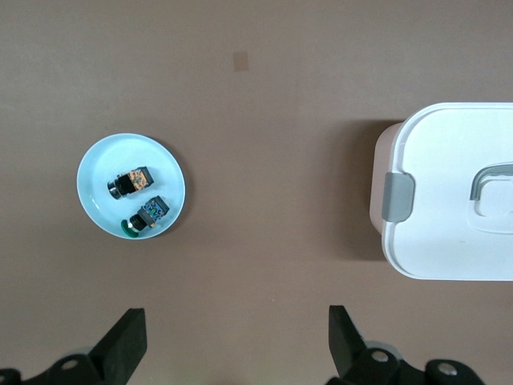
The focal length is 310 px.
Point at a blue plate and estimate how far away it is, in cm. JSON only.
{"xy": [120, 152], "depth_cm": 53.2}
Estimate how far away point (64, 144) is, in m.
0.532
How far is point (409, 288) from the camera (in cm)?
59.0
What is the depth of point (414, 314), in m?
0.602
